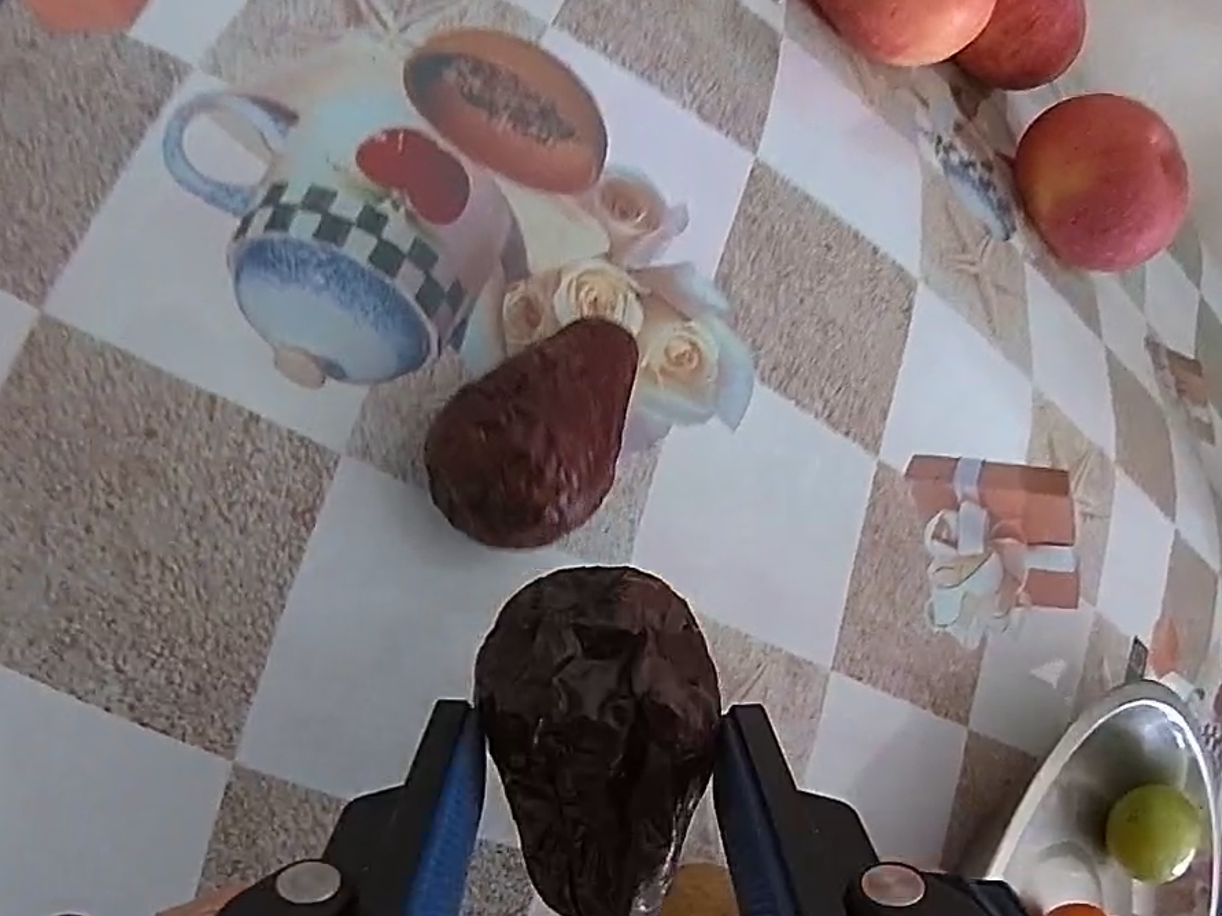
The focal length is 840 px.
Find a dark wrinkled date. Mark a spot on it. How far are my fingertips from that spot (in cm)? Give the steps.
Where the fingertips would meet: at (587, 721), depth ≈ 13.1 cm
Dark wrinkled date: at (597, 752), depth ≈ 10.5 cm
Forward = object depth − fingertip depth = 10.5 − 13.1 = -2.6 cm
Right of the fingertips ≈ 0.1 cm
Down from the fingertips ≈ -0.3 cm
Straight-line distance = √(forward² + right² + down²) = √((-2.6)² + 0.1² + (-0.3)²) = 2.6 cm
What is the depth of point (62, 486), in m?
0.127
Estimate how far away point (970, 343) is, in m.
0.252
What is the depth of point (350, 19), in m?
0.165
